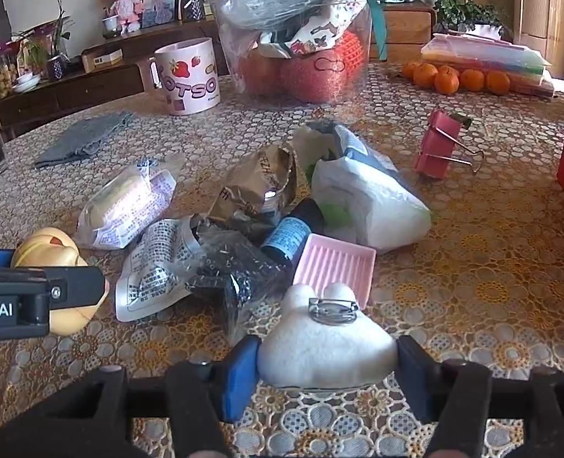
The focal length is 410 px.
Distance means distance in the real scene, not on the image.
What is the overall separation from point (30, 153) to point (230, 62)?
0.350 metres

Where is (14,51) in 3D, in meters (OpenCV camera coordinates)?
(-1.672, -1.090, 1.942)

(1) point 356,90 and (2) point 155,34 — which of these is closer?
(1) point 356,90

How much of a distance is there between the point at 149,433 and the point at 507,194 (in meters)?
0.304

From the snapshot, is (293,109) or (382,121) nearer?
(382,121)

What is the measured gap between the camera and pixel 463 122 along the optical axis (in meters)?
0.411

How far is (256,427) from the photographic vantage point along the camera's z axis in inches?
6.81

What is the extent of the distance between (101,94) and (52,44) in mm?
573

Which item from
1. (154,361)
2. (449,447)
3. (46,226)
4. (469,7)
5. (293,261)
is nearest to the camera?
(449,447)

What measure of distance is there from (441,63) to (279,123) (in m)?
0.267

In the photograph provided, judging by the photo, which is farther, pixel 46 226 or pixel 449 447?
pixel 46 226

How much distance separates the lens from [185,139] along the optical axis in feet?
1.529

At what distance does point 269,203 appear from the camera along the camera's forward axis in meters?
0.242

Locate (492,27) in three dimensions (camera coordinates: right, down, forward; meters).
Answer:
(0.866, -0.876, 1.422)

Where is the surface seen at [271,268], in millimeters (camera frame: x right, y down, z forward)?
(-6, 22, 228)

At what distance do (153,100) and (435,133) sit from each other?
498 millimetres

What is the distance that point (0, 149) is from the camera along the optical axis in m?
0.512

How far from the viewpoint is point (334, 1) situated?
444 mm

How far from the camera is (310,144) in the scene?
26.9 centimetres

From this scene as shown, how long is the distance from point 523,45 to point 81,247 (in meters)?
1.840

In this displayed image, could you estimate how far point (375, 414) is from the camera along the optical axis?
0.169m

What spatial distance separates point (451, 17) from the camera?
4.665ft

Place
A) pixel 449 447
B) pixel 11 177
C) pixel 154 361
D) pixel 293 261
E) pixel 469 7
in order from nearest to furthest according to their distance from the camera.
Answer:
pixel 449 447 → pixel 154 361 → pixel 293 261 → pixel 11 177 → pixel 469 7
